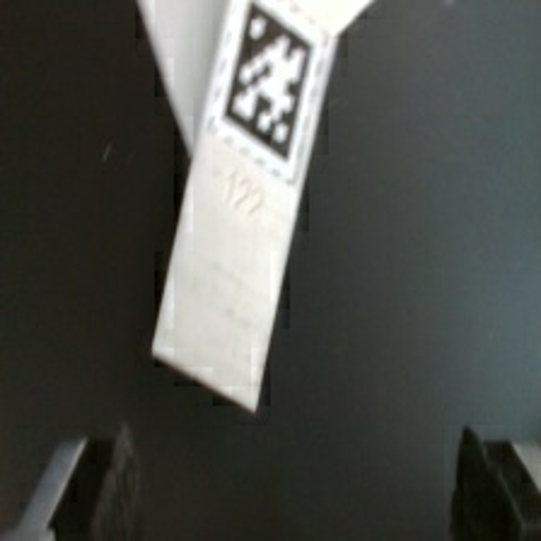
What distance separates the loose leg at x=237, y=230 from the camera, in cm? 10.6 centimetres.
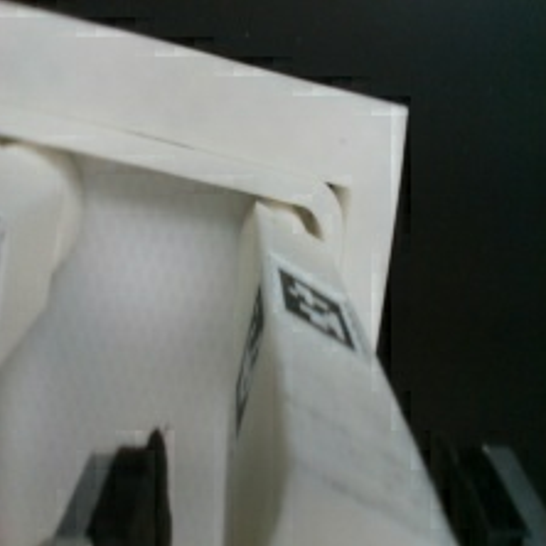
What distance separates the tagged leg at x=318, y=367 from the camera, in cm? 8.3 centimetres.
